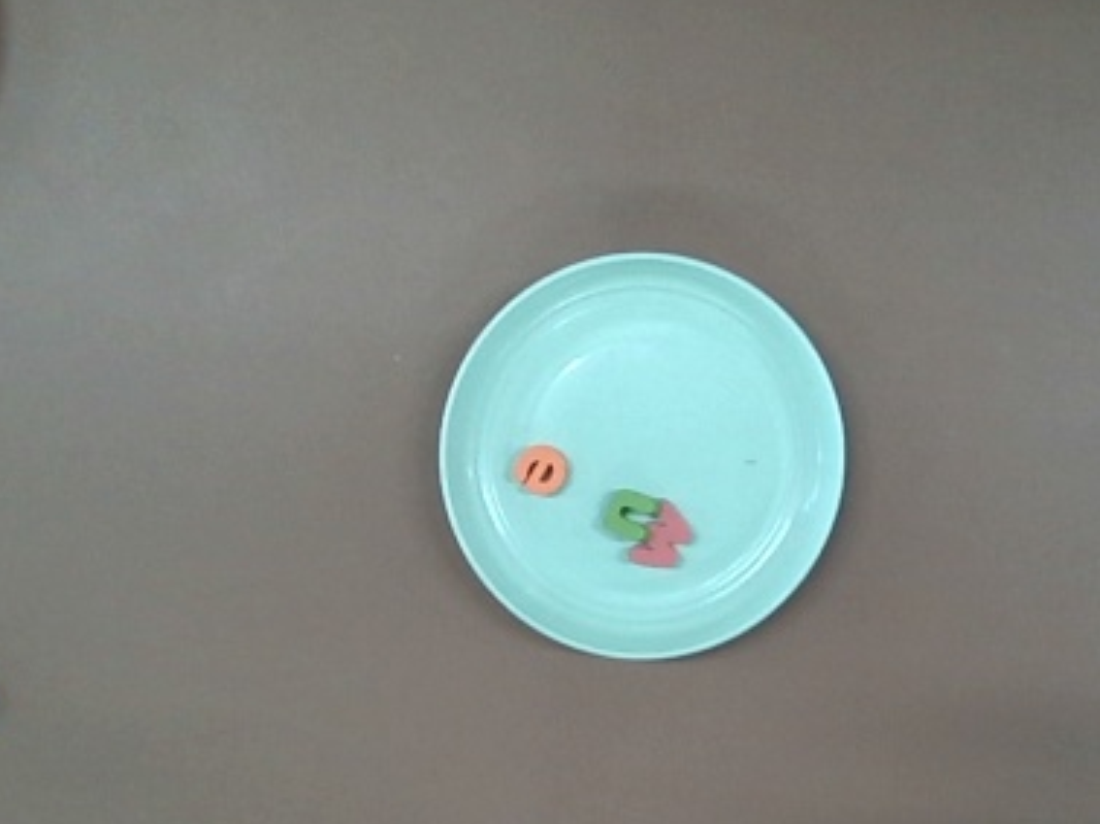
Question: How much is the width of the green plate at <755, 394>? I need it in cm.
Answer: 19.9 centimetres

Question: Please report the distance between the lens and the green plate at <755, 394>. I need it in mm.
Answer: 565 millimetres

